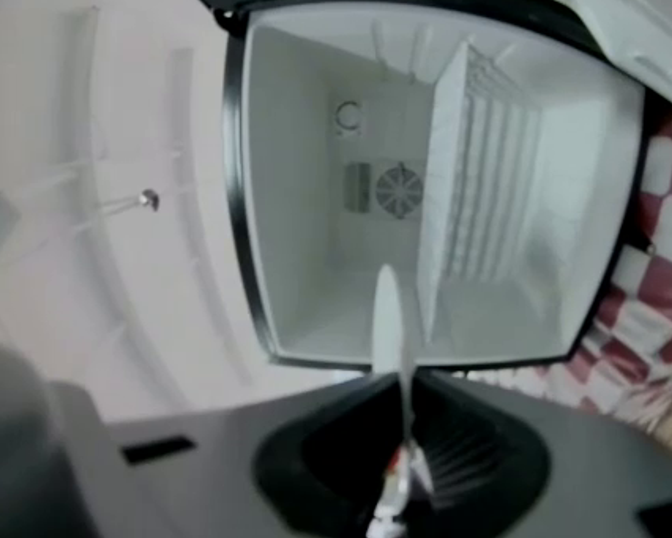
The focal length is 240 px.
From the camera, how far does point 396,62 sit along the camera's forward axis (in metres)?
0.221

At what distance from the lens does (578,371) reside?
0.772 feet

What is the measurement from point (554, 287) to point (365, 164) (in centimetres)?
36.9

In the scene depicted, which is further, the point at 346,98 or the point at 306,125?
the point at 346,98

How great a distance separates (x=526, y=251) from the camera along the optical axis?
350 mm

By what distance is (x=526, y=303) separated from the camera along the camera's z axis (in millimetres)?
328

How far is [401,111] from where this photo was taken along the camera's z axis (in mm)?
327

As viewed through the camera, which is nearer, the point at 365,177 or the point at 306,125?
the point at 306,125

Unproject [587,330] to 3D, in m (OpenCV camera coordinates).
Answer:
(0.346, 0.096, 0.212)

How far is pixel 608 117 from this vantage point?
0.130 m

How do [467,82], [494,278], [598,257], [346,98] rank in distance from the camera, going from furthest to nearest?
[494,278], [346,98], [467,82], [598,257]

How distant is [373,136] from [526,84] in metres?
0.242

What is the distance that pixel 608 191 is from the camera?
0.153 m

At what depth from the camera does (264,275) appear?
26.4cm

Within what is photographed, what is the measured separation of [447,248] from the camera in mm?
413

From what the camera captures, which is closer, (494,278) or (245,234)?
(245,234)

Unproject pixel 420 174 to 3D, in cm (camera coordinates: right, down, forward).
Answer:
(13.4, -15.8, 35.8)

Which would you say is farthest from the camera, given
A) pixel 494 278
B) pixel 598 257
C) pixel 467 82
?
pixel 494 278

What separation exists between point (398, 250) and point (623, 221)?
35.7cm

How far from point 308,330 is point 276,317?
61mm

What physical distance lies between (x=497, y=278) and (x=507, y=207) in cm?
15.1

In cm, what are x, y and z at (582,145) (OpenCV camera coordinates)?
(31.6, -16.9, 18.2)

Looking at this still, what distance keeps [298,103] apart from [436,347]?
14.09 inches
